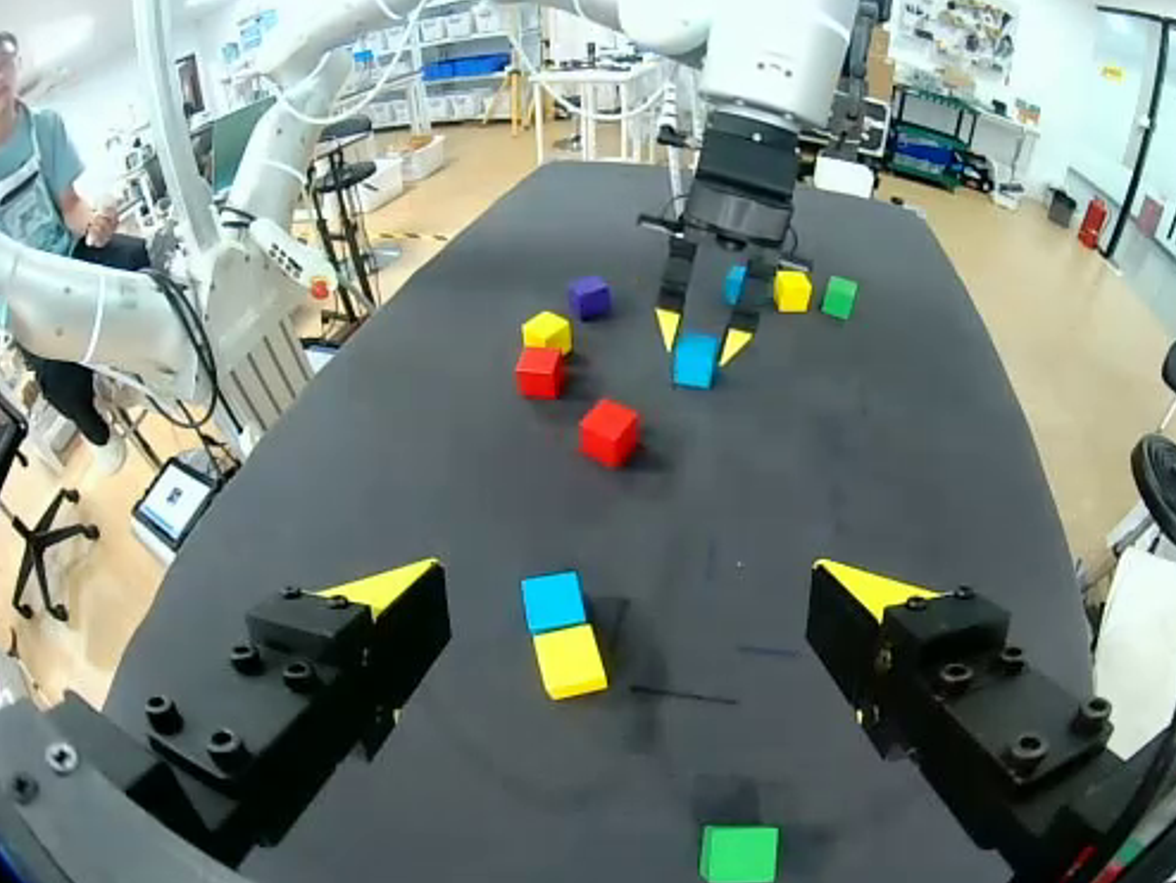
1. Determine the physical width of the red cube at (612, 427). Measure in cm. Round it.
4
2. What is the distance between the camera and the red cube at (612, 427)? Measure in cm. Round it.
34
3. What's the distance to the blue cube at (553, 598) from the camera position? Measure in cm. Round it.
24
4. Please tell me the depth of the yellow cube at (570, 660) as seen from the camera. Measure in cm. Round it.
22
